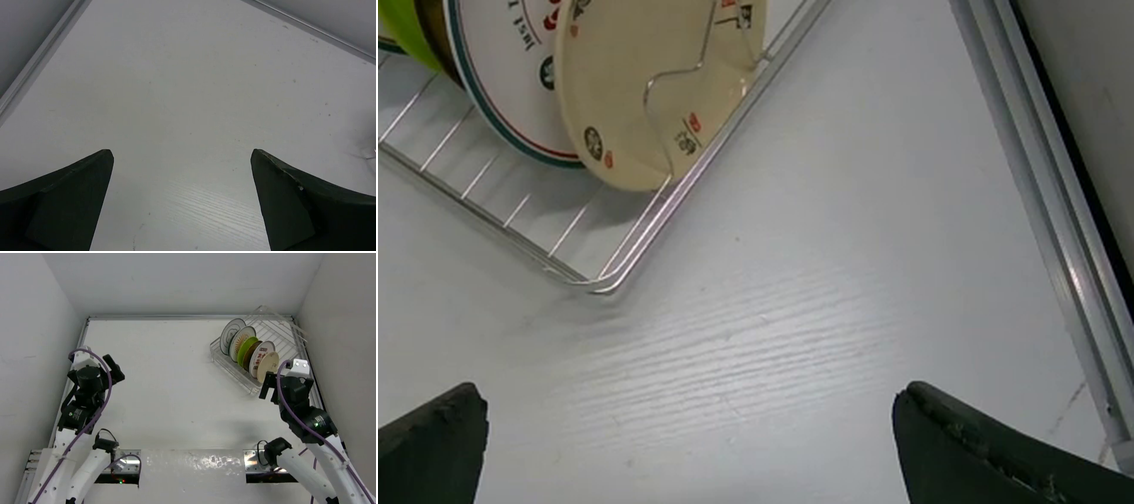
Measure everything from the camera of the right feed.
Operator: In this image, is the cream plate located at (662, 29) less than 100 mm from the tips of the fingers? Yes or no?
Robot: No
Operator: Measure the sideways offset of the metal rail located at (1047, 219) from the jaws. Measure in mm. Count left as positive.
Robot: -213
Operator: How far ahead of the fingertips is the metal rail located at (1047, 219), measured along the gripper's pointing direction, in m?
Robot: 0.213
